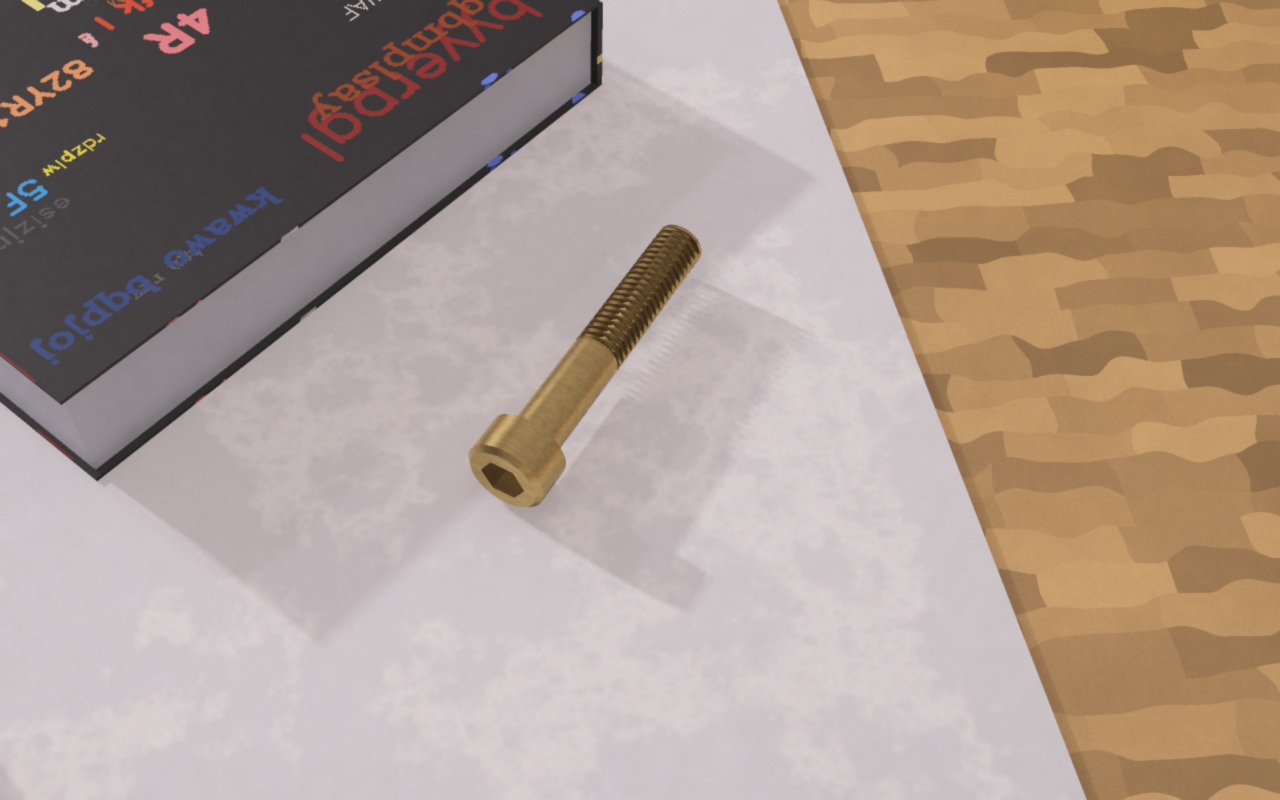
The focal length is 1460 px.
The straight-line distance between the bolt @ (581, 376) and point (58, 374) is 11 centimeters.
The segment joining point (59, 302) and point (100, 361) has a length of 2 centimeters.
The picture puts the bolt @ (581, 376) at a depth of 32 centimeters.
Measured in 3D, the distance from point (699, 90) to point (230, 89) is 12 centimeters.
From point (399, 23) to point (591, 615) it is 16 centimeters.
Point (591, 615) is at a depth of 30 centimeters.
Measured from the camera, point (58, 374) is 30 centimeters away.
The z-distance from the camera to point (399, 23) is 37 centimeters.
